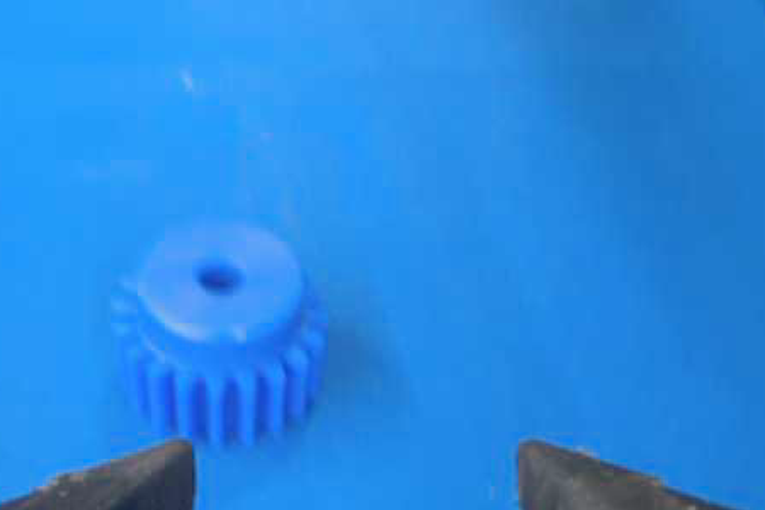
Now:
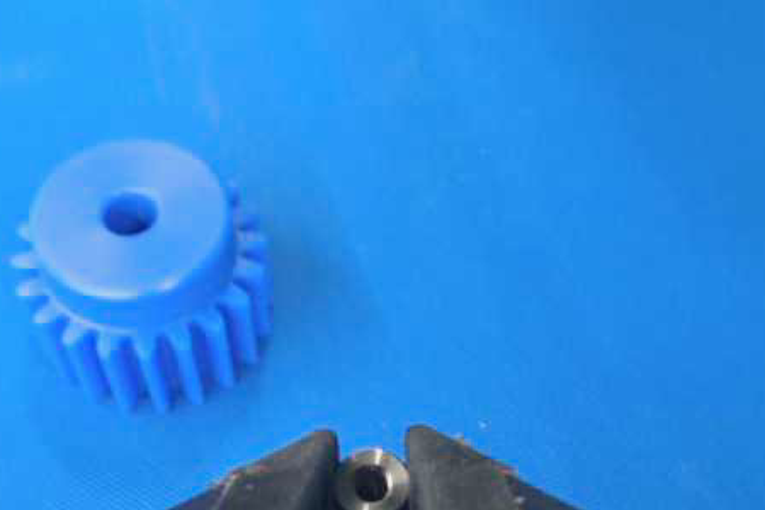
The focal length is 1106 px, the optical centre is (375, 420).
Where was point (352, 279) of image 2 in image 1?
[392, 367]
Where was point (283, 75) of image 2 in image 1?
[350, 197]
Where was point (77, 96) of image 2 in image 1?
[174, 191]
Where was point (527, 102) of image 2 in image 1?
[556, 244]
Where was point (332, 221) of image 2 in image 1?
[379, 318]
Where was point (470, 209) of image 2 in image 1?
[498, 323]
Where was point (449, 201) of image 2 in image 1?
[482, 314]
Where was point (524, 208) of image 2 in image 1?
[545, 327]
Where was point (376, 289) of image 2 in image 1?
[411, 378]
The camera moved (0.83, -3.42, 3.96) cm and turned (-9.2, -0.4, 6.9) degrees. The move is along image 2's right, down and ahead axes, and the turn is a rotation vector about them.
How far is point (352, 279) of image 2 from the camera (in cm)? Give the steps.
Same point in image 1: (392, 367)
Lens distortion: small
Corrected for the turn = (392, 367) rotated by (9.2, 0.4, -6.9) degrees = (383, 184)
Disparity in y = 184 - 279 = -95 px
Pixels from centre = 184 - 420 = -236 px
Depth = (focal length * move down - pixels from centre * move ahead) / disparity = (1106 * (-3.42) - (-236) * 3.96) / (-95) = (-3782.52 - (-934.56)) / (-95) = -2847.96 / (-95) = 30.0 cm
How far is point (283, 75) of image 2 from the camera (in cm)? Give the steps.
Same point in image 1: (350, 197)
Lens distortion: small
Corrected for the turn = (350, 197) rotated by (9.2, 0.4, -6.9) degrees = (318, 9)
Disparity in y = 9 - 75 = -66 px
Pixels from centre = 9 - 420 = -411 px
Depth = (focal length * move down - pixels from centre * move ahead) / disparity = (1106 * (-3.42) - (-411) * 3.96) / (-66) = (-3782.52 - (-1627.56)) / (-66) = -2154.96 / (-66) = 32.7 cm
